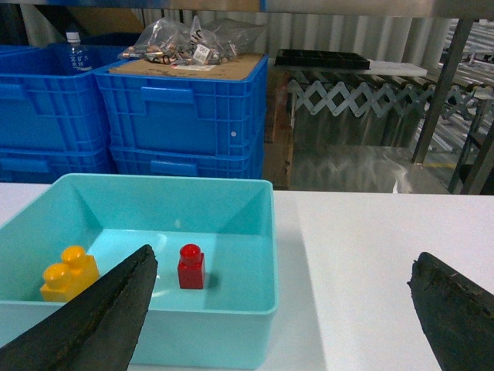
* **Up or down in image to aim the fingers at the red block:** down
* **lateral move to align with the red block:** left by 88 millimetres
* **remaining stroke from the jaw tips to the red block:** 210 millimetres
